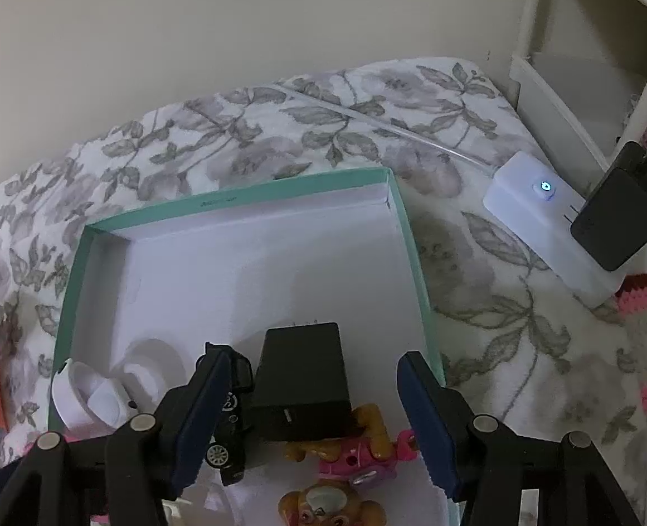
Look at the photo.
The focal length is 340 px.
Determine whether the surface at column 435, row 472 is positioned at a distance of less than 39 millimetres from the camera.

no

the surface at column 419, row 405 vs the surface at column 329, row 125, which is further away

the surface at column 329, row 125

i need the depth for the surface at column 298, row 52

321 millimetres

